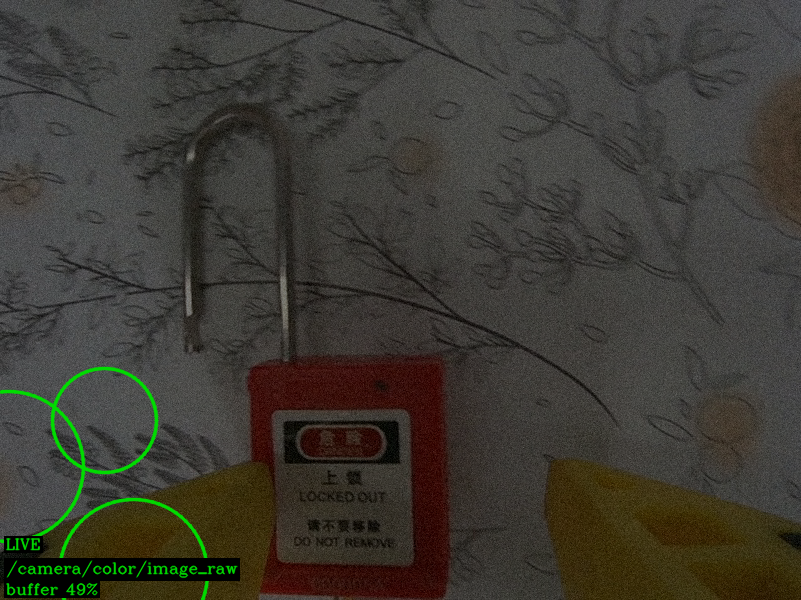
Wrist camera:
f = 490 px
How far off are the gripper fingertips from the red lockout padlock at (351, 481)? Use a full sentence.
The red lockout padlock at (351, 481) is located 0.4 in from the end effector's fingertips.
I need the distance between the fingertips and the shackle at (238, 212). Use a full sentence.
The Euclidean distance from the gripper fingertips to the shackle at (238, 212) is 2.9 in.
